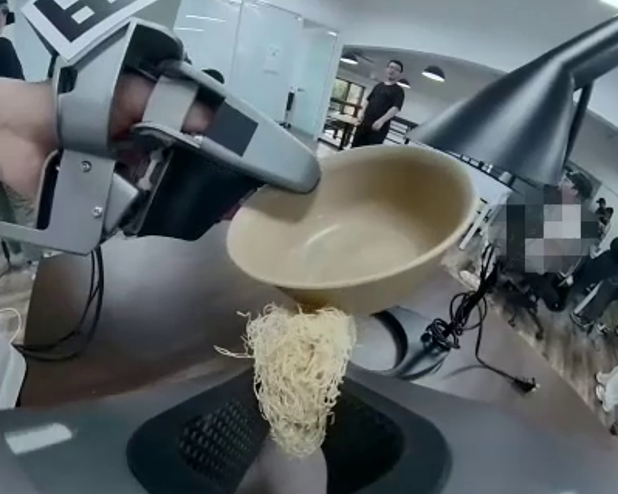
The z-distance from the camera to the bowl at x=355, y=229 is 147 millimeters.
Judging by eye, point x=133, y=367 is 211 millimeters from the camera.
Measured from the camera, point x=401, y=209 is 139 millimeters away.
The camera is separated from point x=315, y=53 by 3515 millimeters.
Seen from the camera, point x=208, y=339 lies at a depth of 270 millimeters.
Relative to the camera, point x=425, y=113 sits at a depth of 3737 millimeters.
Seen from the camera, of point x=169, y=127 and point x=459, y=284 the further one is point x=459, y=284.
